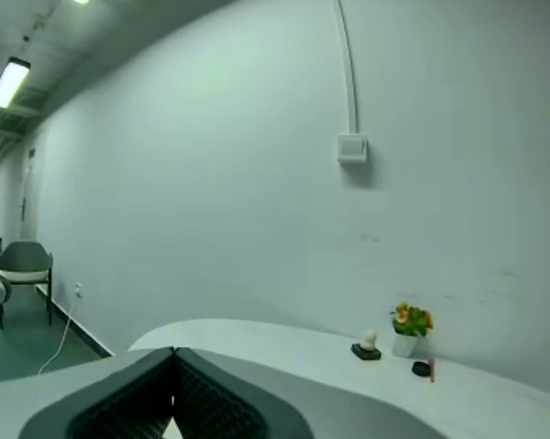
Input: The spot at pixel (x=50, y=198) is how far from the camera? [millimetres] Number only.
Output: 1706
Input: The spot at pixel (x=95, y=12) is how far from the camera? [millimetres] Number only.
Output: 1200
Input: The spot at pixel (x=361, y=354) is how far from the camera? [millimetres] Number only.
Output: 639
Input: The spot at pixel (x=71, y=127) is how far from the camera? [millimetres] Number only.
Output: 1593
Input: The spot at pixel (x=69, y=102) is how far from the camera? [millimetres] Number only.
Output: 1663
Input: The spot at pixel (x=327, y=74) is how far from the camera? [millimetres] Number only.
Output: 823
